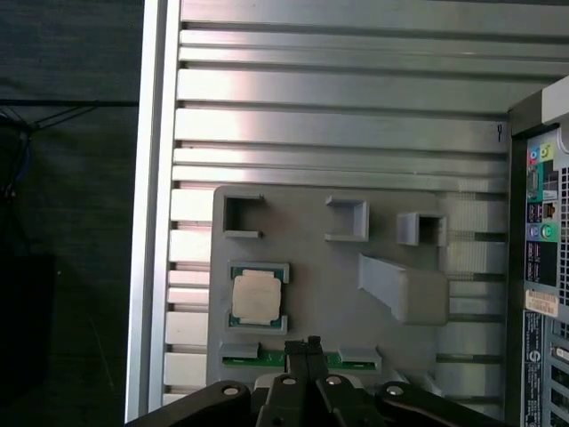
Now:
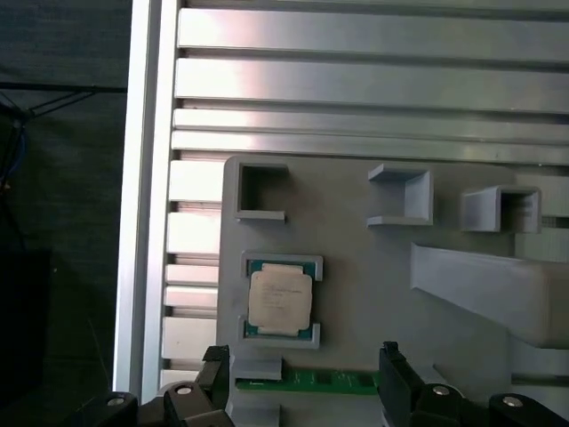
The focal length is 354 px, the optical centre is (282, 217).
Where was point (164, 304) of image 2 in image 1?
[167, 301]
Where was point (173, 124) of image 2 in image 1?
[174, 161]
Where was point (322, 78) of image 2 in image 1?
[290, 125]
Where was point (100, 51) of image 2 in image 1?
[100, 66]
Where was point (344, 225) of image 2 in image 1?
[307, 240]
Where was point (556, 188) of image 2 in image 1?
[472, 210]
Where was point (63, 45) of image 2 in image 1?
[66, 60]
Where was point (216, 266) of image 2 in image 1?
[208, 271]
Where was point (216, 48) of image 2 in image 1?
[207, 100]
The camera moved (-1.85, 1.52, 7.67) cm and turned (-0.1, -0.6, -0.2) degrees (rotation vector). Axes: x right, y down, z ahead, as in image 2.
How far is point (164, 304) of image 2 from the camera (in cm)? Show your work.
Same point in image 1: (167, 301)
Lens distortion: small
Corrected for the turn = (167, 301) rotated by (0.1, 0.6, 0.2) degrees = (171, 300)
Shift in x = 171 - 164 = 7 px, too small to triangulate
Depth by eye: about 26.9 cm
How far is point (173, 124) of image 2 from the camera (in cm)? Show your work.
Same point in image 1: (174, 161)
Lens distortion: small
Corrected for the turn = (174, 161) rotated by (0.1, 0.6, 0.2) degrees = (178, 160)
Shift in y = 160 - 124 = 36 px
Pixels from centre = 160 - 217 = -57 px
Depth = (focal length * move down - pixels from centre * move ahead) / shift = (354 * 1.52 - (-57) * 7.67) / 36 = (538.08 - (-437.19)) / 36 = 975.27 / 36 = 27.1 cm
